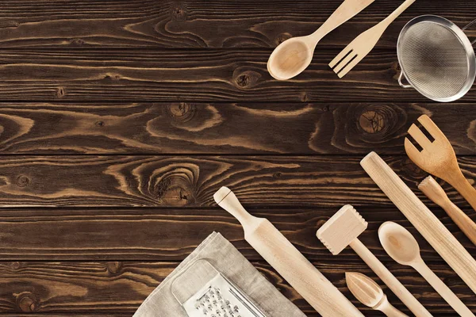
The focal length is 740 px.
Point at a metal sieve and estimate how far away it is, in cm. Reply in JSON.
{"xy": [436, 58], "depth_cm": 100.2}
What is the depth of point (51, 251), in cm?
103.4
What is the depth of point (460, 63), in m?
0.996
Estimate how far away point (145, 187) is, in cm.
103.8
